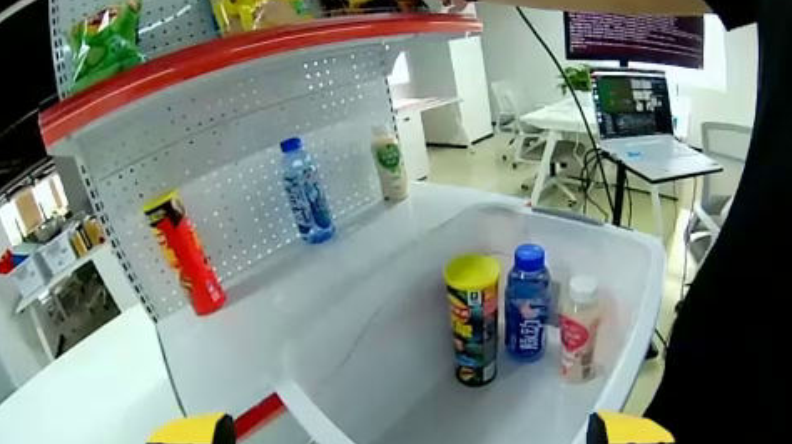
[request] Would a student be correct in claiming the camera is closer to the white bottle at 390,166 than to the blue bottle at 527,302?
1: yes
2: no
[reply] 2
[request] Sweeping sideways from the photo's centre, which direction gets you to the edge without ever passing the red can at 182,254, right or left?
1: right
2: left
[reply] 1
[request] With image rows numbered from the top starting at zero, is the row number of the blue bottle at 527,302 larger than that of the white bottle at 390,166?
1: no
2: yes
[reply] 2
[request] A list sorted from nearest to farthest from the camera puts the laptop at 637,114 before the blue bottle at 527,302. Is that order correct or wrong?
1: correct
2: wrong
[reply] 2
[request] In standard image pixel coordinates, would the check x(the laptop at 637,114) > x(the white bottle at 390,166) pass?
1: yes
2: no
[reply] 1
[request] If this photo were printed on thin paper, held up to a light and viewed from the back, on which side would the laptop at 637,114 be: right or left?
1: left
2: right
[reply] 1
